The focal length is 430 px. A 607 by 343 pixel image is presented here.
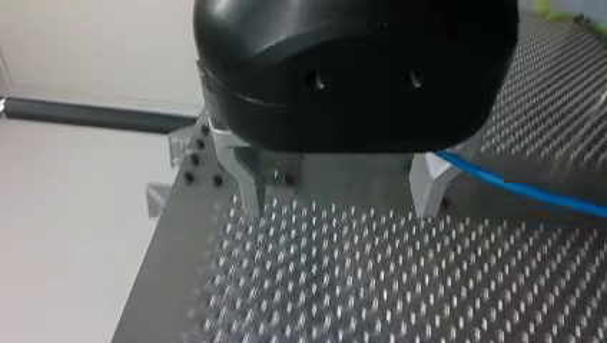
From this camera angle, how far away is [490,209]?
18.44 inches

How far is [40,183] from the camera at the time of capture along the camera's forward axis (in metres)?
1.410

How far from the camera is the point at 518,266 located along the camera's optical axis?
0.408 m

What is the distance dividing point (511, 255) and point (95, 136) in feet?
5.175

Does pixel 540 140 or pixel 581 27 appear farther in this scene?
pixel 581 27

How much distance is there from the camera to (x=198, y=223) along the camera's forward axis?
1.324ft

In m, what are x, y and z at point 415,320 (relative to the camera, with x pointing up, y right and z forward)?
(-0.109, 0.086, 0.350)

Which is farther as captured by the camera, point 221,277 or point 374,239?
point 374,239

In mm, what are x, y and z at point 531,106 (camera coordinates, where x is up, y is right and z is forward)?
(121, 343, 670)

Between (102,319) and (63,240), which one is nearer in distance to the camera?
(102,319)

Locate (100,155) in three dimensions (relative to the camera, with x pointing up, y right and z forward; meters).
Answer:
(0.107, -0.735, 1.548)

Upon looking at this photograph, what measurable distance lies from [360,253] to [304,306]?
7.9cm

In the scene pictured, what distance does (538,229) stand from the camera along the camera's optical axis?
453 mm

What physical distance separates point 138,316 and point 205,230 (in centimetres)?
9.8

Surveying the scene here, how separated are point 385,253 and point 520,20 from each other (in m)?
0.850

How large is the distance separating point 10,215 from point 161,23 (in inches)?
31.99

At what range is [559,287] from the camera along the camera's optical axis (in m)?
0.395

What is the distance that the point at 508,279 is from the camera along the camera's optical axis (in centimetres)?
39.5

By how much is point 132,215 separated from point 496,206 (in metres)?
1.157

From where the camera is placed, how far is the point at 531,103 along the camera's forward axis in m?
0.679

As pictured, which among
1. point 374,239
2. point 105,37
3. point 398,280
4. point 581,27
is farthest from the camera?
point 105,37

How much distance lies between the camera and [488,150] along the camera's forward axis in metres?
0.559

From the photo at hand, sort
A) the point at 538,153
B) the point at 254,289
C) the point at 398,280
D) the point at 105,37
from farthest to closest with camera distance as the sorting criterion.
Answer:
1. the point at 105,37
2. the point at 538,153
3. the point at 398,280
4. the point at 254,289
